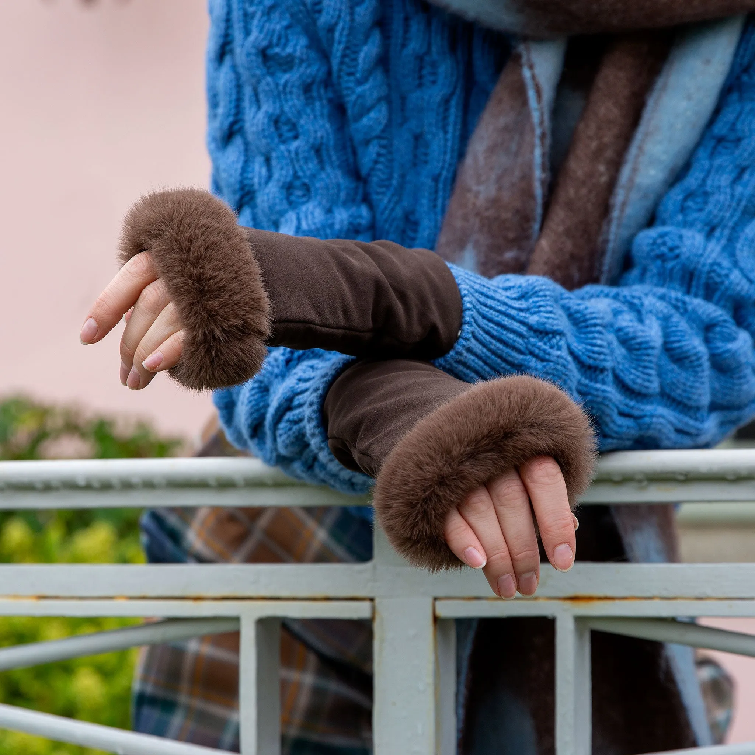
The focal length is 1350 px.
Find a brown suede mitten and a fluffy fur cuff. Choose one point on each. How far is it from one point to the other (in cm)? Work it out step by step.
Brown suede mitten: pixel (287, 288), depth ≈ 89.9 cm
Fluffy fur cuff: pixel (476, 458), depth ≈ 83.8 cm
Gap across the image ≈ 16.4 cm
Depth gap = 89.9 - 83.8 = 6.1 cm
Straight-line distance = sqrt(gap across the image^2 + depth gap^2) = sqrt(16.4^2 + 6.1^2) = 17.5 cm
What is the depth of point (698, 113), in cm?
117.5
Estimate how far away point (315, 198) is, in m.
1.164
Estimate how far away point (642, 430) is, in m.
1.097
